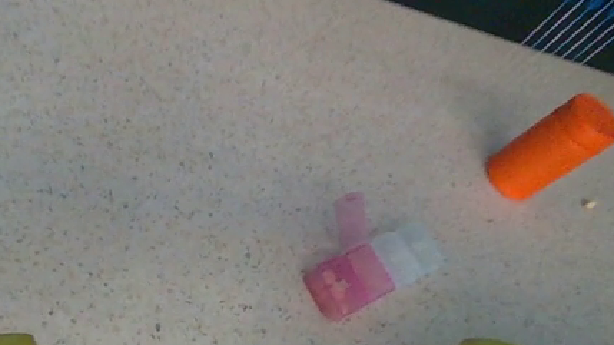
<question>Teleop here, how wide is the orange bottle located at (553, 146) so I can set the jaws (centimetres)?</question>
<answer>About 5.1 centimetres.</answer>
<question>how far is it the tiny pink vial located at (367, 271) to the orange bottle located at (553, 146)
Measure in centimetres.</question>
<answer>About 22.4 centimetres.</answer>
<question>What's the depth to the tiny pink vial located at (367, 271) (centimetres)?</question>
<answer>About 40.2 centimetres.</answer>
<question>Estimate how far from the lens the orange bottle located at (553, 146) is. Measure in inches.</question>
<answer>About 19.2 inches.</answer>
